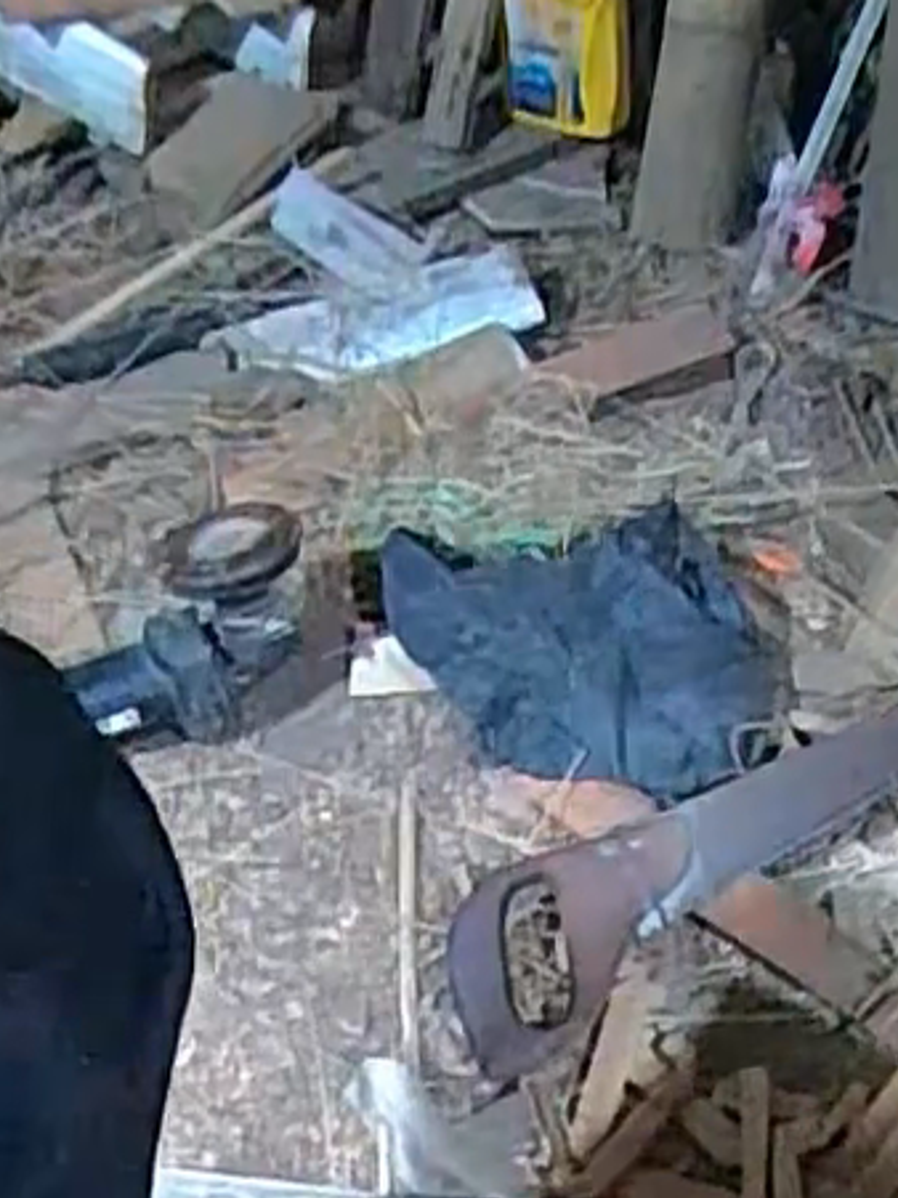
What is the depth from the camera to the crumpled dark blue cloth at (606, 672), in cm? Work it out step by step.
Edges: (400, 646), (779, 646)
Actual size across the view ~ 23.3 cm
Size in the image = 779 - 400 = 379 px
Focal length ~ 1620 px
Distance from the camera = focal length * actual size / size in the image = 1620 * 23.3 / 379 = 99.6 cm
